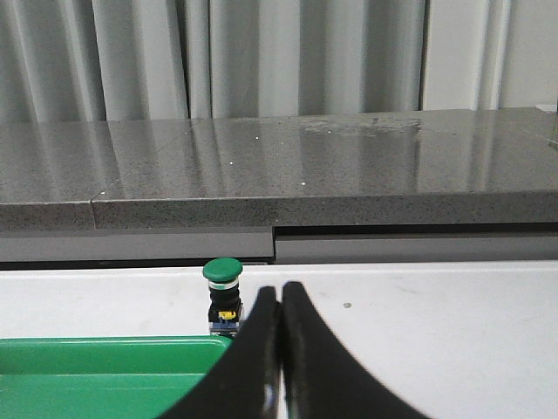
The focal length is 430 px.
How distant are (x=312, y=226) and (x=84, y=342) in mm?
295

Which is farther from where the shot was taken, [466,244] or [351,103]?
[351,103]

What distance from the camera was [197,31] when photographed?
1052 mm

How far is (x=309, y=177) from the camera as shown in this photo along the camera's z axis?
600 millimetres

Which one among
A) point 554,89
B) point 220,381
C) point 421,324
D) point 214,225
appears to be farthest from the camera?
point 554,89

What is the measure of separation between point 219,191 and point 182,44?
68.1 cm

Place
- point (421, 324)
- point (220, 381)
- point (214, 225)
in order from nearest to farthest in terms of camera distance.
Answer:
point (220, 381), point (421, 324), point (214, 225)

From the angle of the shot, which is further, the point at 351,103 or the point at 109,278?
the point at 351,103

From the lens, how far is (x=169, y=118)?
3.725 feet

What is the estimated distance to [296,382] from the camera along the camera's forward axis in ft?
0.239

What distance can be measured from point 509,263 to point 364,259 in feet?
0.592

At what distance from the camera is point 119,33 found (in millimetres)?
1082

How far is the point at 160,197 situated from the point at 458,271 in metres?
0.383

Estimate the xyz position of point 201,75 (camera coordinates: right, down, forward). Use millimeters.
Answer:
(-188, -314, 1092)

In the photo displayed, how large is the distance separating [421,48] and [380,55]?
9.7cm

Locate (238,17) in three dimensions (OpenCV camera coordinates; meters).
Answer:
(-0.092, -0.445, 1.054)

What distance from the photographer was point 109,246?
0.578m

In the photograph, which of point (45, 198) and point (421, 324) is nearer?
point (421, 324)

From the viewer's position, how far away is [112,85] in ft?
3.676

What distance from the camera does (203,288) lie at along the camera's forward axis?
52.1 cm

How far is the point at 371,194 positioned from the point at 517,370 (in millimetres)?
234

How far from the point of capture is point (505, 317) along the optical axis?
449 millimetres

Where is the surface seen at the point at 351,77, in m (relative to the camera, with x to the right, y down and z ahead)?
(0.192, -0.309, 1.092)
